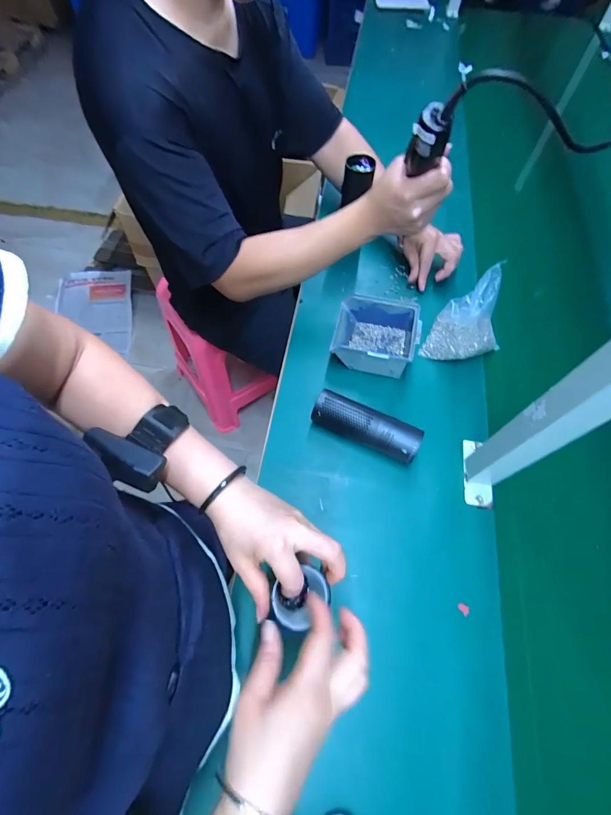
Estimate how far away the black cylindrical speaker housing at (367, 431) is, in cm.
53.3
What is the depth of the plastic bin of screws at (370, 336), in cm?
61.0
